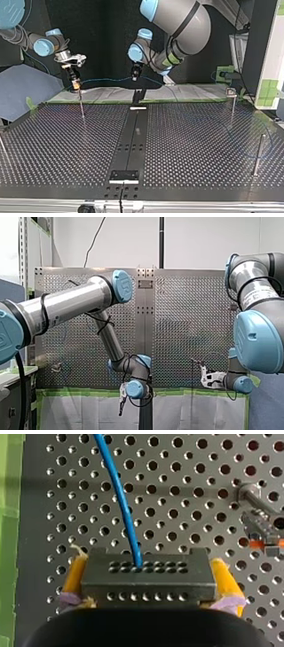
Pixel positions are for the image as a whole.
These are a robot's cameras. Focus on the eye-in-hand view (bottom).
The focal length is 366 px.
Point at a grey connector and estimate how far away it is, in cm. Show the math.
Position in the image: (147, 573)
Endpoints: (81, 578), (213, 577)
Span in the image = √((213 − 81)² + (578 − 577)²) = 132 px
True span ≈ 4.1 cm
Distance from the camera = focal length × true span ÷ span in the image = 366 × 4.1 ÷ 132 = 11.4 cm
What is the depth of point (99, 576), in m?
0.116
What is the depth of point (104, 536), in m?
0.327
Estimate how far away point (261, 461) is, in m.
0.296
